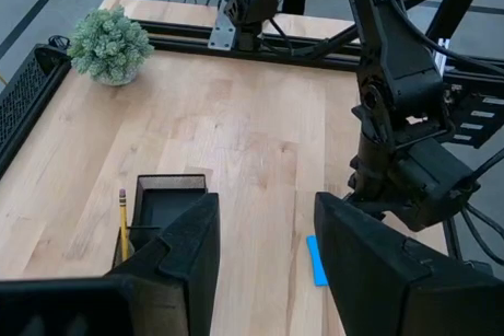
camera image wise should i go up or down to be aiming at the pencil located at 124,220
down

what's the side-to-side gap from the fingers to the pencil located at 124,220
left: 14.9 cm

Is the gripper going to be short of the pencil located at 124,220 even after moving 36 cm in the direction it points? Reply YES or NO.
NO

